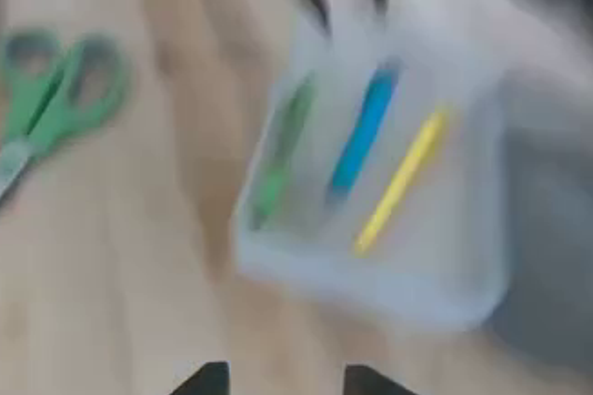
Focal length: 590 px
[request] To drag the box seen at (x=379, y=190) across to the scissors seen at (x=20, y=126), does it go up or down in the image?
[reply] up
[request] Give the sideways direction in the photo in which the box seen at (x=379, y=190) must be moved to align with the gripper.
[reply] left
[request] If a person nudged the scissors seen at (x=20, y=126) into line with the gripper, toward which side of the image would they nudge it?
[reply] right
